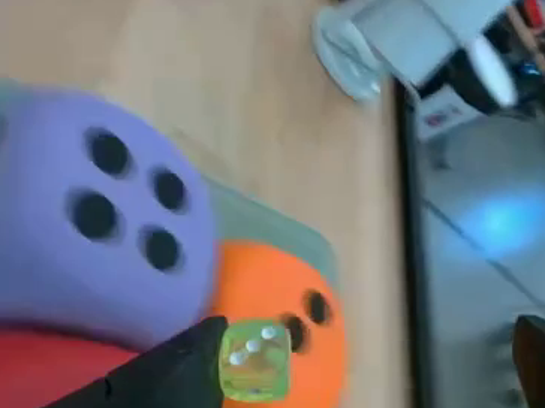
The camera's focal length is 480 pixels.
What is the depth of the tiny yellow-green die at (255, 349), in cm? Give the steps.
True span ≈ 1.7 cm
Endpoints: (255, 320), (255, 402)
Span in pixels = 402 − 320 = 82 px
Depth = focal length × true span ÷ span in pixels = 480 × 1.7 ÷ 82 = 10.0 cm
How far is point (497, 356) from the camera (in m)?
2.598
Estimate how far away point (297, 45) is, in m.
0.442
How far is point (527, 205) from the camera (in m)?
3.904
